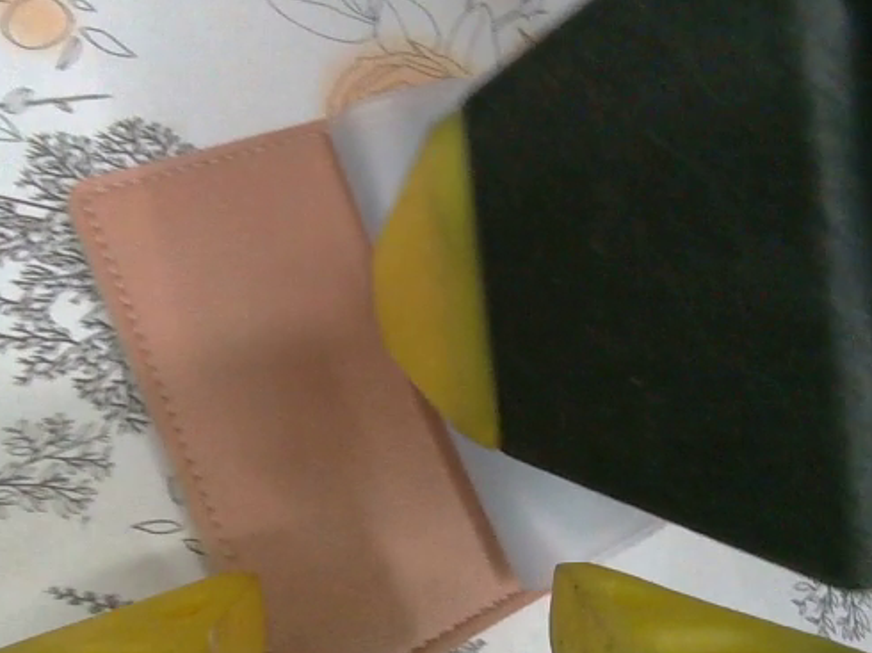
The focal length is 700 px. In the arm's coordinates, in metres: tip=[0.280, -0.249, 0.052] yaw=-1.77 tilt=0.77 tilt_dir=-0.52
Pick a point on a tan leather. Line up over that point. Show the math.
Tan leather: at (324, 481)
Spot straight below the gripper: (351, 587)
Gap right in the image ≈ -0.005 m
Gap up in the image ≈ 0.019 m
Image right, in the arm's axes = (cos(yaw), sin(yaw)) = (cos(-1.77), sin(-1.77)) = (-0.198, -0.980)
Image up, in the arm's axes = (-sin(yaw), cos(yaw)) = (0.980, -0.198)
Move = gap right · image right + gap up · image up = -0.005 · (-0.198, -0.980) + 0.019 · (0.980, -0.198) = (0.020, 0.001) m
Target = tip + move = (0.280, -0.249) + (0.020, 0.001) = (0.300, -0.248) m
Distance to move = √(0.020² + 0.001²) = 0.02002 m
Lined up to begin with (within 0.02 m)? 0.02002 ≥ 0.02, so no
